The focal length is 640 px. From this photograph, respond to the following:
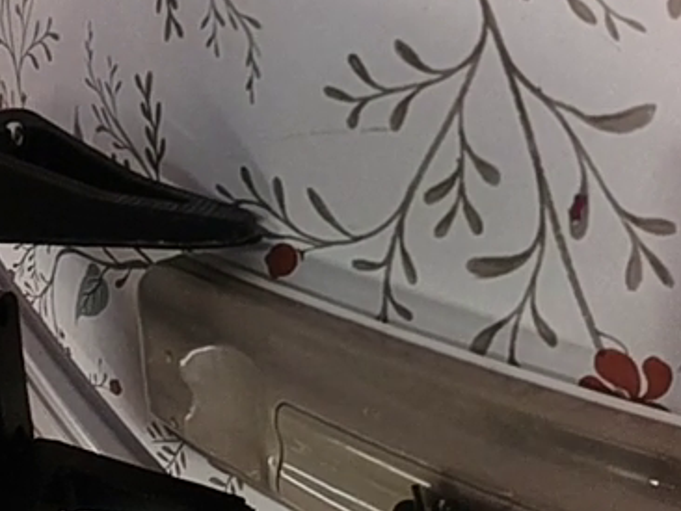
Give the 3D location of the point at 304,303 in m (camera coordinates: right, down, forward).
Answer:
(-0.007, 0.010, 0.128)

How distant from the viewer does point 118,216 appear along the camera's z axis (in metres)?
0.120

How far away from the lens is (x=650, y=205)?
0.087 meters

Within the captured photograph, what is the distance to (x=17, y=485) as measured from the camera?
0.518 feet

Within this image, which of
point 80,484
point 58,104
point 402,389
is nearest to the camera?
point 402,389

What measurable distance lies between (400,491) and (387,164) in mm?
59

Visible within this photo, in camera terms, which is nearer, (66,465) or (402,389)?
(402,389)

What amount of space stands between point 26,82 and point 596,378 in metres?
0.210

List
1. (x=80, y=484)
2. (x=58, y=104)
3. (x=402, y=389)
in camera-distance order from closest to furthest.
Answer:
1. (x=402, y=389)
2. (x=80, y=484)
3. (x=58, y=104)

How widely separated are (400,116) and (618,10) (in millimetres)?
43

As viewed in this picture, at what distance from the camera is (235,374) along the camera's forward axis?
126mm

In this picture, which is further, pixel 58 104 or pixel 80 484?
pixel 58 104

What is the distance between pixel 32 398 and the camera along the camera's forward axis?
0.271m

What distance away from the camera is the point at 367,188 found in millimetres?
121

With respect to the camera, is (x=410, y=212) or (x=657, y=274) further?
(x=410, y=212)

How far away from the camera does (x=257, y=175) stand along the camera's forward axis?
13.9 cm

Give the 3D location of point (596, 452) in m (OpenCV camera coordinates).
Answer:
(0.036, 0.030, 0.085)

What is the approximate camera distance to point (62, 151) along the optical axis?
0.482 ft

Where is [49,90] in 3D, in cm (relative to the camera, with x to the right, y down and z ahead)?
(-10.1, -5.4, 19.8)

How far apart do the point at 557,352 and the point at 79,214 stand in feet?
0.300

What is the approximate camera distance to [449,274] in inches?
4.46

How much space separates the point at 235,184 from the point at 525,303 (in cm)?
7.2

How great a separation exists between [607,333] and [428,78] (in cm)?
5.3
